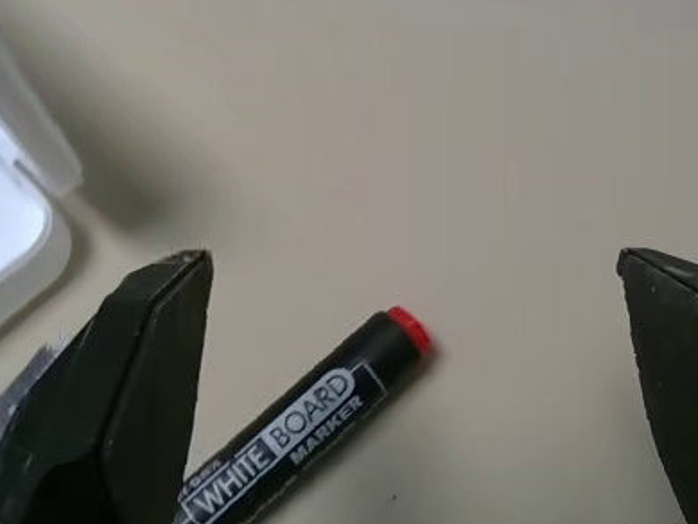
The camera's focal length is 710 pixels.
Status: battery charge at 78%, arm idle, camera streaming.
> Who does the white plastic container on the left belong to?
I can't tell from the photo who owns it.
> Give me the depth of the surface at (352, 279). (Unit: centimetres) Format: JSON
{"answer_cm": 20.8}
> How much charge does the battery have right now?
The battery charge is at 78%.
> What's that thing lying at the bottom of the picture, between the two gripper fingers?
A whiteboard marker
> Tell me the distance between the camera and the surface at (688, 4). (Unit: centimetres) Format: JSON
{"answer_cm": 25.0}
> Guess how far the red marker at (280, 435) is from the lens. (Unit: centimetres) Format: JSON
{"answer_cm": 17.3}
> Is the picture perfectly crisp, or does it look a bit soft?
It looks a bit soft, without much fine detail.
> camera to the surface at (76, 262) distance pls
(Unit: centimetres) Format: JSON
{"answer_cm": 21.7}
